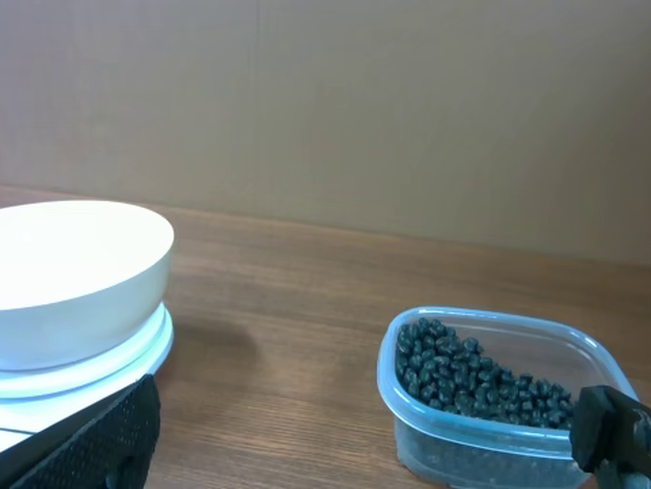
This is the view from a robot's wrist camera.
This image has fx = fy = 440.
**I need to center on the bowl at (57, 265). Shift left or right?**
left

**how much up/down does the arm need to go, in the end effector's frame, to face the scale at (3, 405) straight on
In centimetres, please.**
down: 13.8 cm

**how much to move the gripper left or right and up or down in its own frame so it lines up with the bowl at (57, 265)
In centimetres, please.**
left: 27.1 cm / down: 10.0 cm

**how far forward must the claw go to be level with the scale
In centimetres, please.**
roughly 13.6 cm

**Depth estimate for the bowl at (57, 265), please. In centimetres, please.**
roughly 37.1 cm

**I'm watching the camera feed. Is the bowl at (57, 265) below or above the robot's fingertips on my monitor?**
above

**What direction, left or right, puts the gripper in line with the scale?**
left

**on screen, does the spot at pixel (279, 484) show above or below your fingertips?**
below

